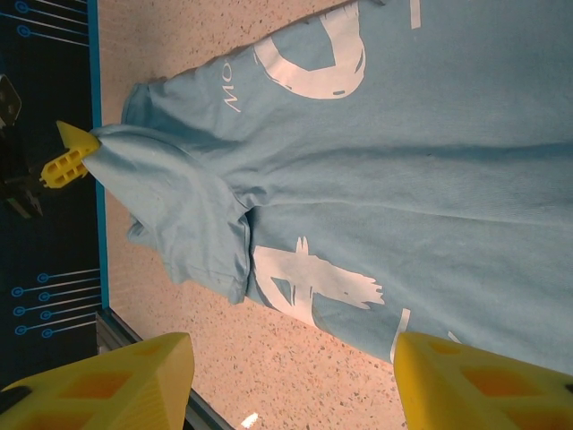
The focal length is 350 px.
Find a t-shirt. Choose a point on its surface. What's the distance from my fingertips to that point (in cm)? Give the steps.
Where the fingertips would meet: pixel (293, 348), depth ≈ 9.3 cm
T-shirt: pixel (403, 170), depth ≈ 19.8 cm
Ahead = object depth - fingertip depth = 19.8 - 9.3 = 10.5 cm
Right of the fingertips ≈ 6.4 cm
Down from the fingertips ≈ -6.2 cm
Total distance = √(ahead² + right² + down²) = √(10.5² + 6.4² + (-6.2)²) = 13.8 cm
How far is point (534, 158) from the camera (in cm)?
15.2
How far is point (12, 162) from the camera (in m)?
0.31
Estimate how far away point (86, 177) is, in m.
0.67
